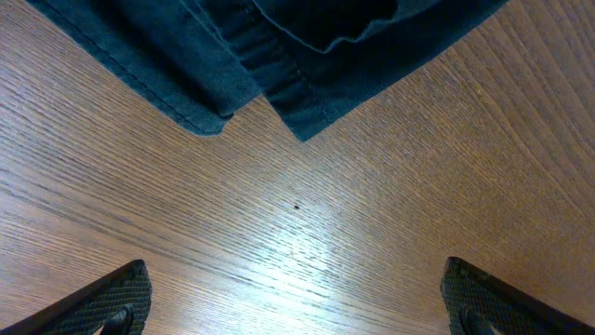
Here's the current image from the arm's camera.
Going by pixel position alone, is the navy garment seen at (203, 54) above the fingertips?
yes

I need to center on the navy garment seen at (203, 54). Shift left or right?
left

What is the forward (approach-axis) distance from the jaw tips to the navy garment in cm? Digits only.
2.4

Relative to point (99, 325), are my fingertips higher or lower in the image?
higher

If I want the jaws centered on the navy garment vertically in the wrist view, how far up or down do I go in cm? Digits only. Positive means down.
-6.3

